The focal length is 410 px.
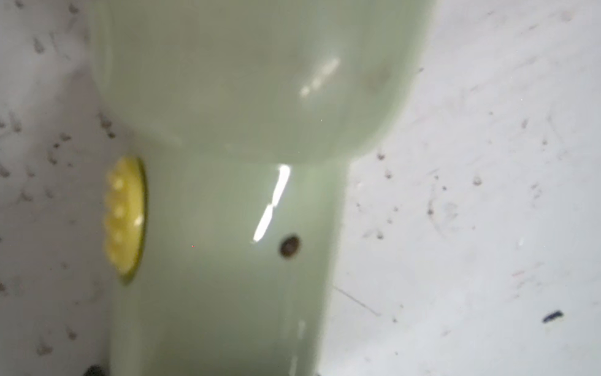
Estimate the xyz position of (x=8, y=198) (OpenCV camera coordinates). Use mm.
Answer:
(-58, 2, 71)

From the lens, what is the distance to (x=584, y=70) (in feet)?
0.394

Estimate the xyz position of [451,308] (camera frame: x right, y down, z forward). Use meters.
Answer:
(0.038, 0.030, 0.129)

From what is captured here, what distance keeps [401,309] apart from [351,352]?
17 mm

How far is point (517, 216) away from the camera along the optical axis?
0.127m

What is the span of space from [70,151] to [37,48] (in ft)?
0.064

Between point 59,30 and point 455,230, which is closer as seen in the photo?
point 59,30

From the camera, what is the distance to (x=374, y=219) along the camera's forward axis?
0.358ft

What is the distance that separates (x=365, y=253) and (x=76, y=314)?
7.0cm

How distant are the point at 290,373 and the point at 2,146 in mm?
64

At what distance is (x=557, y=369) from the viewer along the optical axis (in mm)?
155

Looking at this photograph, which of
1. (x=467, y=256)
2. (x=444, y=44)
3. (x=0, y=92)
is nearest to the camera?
(x=0, y=92)

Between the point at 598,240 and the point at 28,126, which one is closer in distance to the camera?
the point at 28,126

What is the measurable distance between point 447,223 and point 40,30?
104 mm

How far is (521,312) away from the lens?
0.461 feet

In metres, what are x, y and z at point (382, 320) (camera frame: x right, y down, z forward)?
(0.020, 0.032, 0.121)

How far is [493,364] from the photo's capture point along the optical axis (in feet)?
0.469

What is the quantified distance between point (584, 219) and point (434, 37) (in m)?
0.071

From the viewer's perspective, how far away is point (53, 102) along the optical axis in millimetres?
70

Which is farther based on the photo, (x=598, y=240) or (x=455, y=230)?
(x=598, y=240)

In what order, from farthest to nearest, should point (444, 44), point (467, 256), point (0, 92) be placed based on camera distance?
1. point (467, 256)
2. point (444, 44)
3. point (0, 92)

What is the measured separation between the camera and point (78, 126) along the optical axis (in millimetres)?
73

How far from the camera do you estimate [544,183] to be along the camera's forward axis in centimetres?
12.7
